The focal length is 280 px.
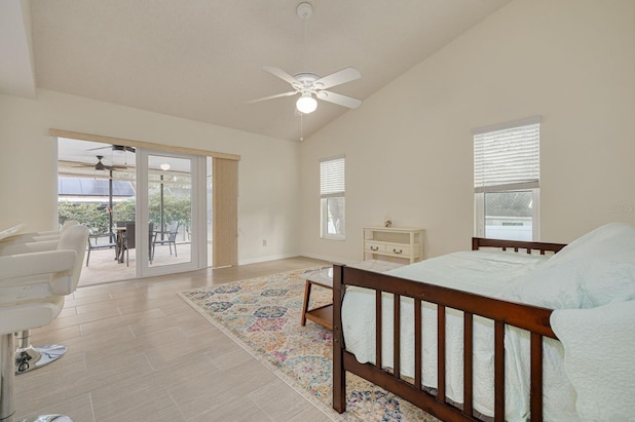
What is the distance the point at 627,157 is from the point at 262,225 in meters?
5.09

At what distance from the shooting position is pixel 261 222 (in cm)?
566

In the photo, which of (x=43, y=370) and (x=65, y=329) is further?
(x=65, y=329)

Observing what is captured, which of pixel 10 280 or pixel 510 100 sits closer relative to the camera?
pixel 10 280

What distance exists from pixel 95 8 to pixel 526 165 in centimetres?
471

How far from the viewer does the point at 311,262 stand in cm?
550

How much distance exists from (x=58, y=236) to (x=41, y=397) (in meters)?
0.92

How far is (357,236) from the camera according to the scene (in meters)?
5.14

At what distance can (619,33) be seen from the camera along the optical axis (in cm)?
266

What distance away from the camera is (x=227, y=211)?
16.9 feet

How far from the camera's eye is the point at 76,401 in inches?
64.2

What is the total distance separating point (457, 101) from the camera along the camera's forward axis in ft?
12.4

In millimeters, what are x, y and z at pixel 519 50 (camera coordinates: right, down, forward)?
(2354, -1867, 3266)

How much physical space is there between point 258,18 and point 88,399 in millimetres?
3477

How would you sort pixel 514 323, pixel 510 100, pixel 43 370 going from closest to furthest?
pixel 514 323 → pixel 43 370 → pixel 510 100

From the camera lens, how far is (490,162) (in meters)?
3.50

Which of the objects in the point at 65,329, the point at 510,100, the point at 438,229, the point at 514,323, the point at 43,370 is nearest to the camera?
the point at 514,323

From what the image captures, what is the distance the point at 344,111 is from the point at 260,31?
2.35 meters

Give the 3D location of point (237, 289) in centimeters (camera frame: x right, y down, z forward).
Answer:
(-104, 102, 373)

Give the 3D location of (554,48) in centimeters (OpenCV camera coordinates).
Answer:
(257, -176, 303)

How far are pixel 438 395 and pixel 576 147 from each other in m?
3.16

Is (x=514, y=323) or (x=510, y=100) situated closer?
(x=514, y=323)

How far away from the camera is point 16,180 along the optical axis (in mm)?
3428
